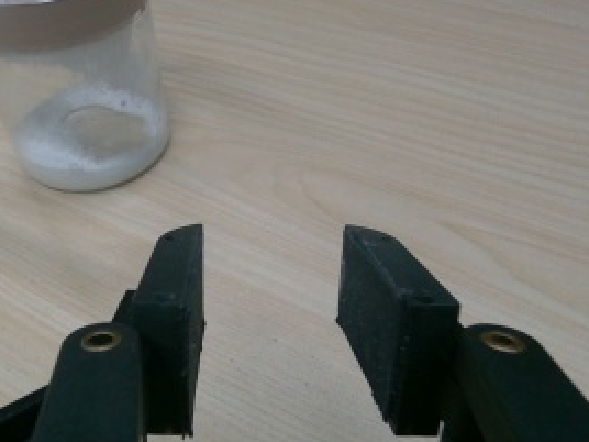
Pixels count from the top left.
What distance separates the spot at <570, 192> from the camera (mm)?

About 245 millimeters.

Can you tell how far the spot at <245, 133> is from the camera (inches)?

About 10.1 inches.

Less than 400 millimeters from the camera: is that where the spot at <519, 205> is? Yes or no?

Yes.

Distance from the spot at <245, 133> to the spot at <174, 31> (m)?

About 0.121 meters.

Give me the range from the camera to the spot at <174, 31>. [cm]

About 32.4 centimeters.

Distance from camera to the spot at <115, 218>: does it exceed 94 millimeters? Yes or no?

Yes.

